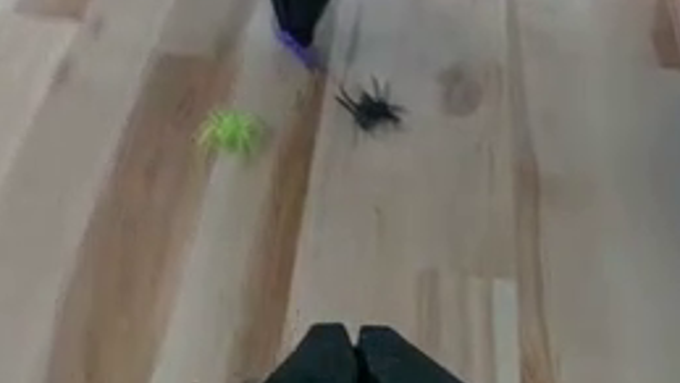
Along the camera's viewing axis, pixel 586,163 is 15 inches out.
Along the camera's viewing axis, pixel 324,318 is 13 inches out.
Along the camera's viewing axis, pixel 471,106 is 16 inches out.
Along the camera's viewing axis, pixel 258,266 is 13 inches out.
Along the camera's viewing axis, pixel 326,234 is 14 inches out.
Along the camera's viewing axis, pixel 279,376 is 3 inches out.
